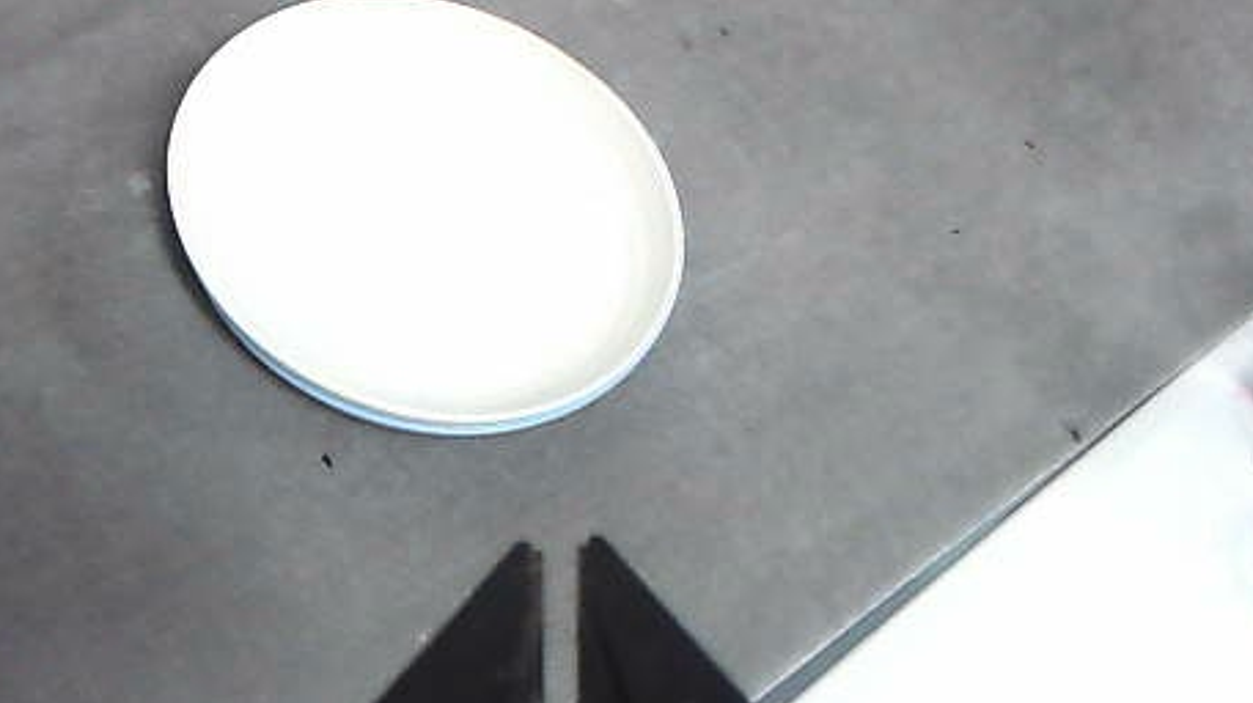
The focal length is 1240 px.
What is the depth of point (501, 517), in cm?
45.5
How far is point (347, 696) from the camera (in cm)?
40.9
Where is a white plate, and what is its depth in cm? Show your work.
Position in the image: (427, 215)
Edges: (188, 97), (658, 331)
Apparent size = sqrt((658 - 188)**2 + (331 - 97)**2) = 525 px
Real size ~ 20.9 cm
Distance from the camera = focal length * real size / apparent size = 1240 * 20.9 / 525 = 49.4 cm
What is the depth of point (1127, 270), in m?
0.601
